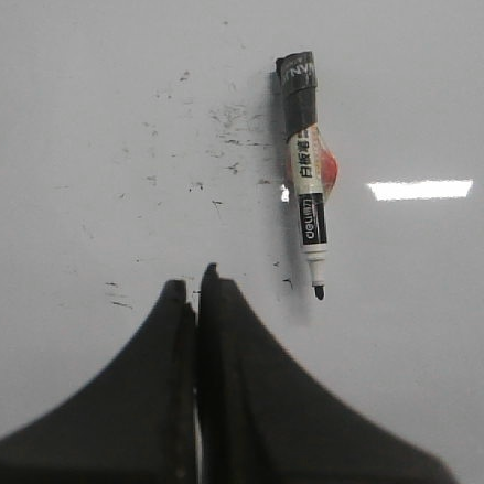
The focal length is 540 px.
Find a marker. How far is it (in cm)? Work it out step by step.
Position in the image: (296, 67)
Opposite edges: (293, 54), (324, 285)
Apparent size = √((324 − 293)² + (285 − 54)²) = 233 px
True size ≈ 12.9 cm
Distance from the camera = focal length × true size ÷ apparent size = 540 × 12.9 ÷ 233 = 29.9 cm
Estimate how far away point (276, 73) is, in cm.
32.9
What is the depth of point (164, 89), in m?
0.333
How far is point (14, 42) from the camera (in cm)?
34.4
